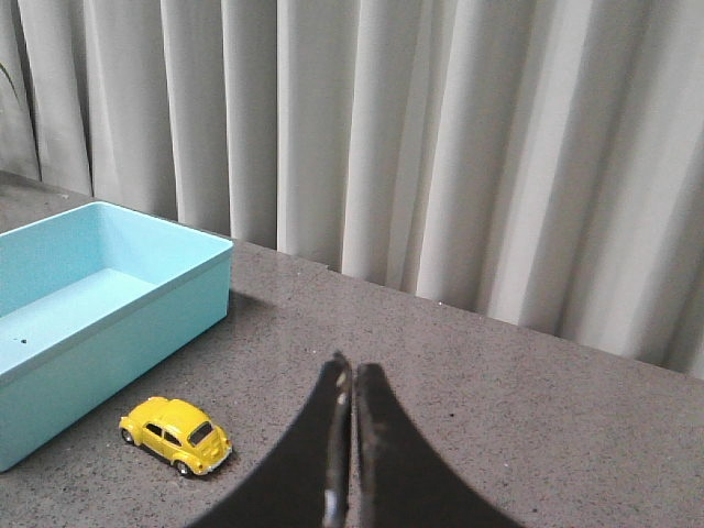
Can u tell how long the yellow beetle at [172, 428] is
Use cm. around 9.6 cm
